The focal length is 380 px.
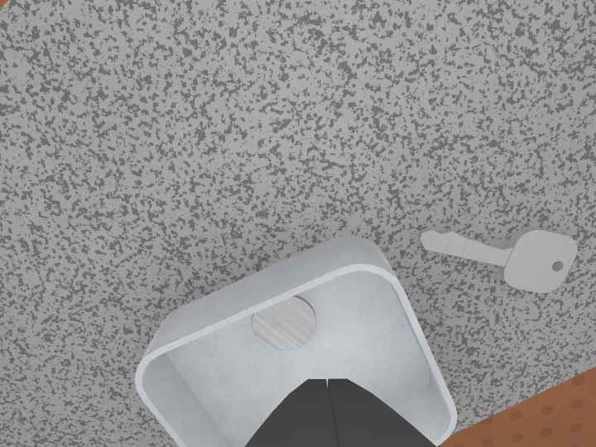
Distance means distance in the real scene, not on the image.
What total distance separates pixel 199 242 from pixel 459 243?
0.295 feet

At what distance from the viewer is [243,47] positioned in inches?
4.40

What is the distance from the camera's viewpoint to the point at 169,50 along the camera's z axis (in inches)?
4.39

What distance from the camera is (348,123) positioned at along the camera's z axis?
11.9cm

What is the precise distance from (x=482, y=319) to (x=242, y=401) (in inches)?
3.90

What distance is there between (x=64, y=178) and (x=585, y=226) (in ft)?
0.585

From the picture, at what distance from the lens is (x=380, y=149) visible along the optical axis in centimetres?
12.2

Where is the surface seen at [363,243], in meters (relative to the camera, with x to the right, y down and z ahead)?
(0.022, 0.007, 0.126)

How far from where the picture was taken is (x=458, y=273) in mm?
138

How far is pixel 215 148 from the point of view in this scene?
12.1 cm

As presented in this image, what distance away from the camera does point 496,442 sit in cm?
16.5

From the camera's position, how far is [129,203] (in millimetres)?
126

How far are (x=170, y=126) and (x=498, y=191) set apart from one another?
4.35 inches

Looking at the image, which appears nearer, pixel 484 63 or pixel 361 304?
pixel 484 63

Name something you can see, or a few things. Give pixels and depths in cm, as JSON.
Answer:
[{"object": "key", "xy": [515, 257], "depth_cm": 13.2}, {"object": "tray", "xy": [256, 377], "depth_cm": 14.7}, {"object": "coin", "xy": [285, 324], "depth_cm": 13.7}]

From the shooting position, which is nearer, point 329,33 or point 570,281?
point 329,33

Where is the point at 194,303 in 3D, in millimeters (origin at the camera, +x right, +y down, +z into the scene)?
(-37, 29, 136)

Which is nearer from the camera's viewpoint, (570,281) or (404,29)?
(404,29)
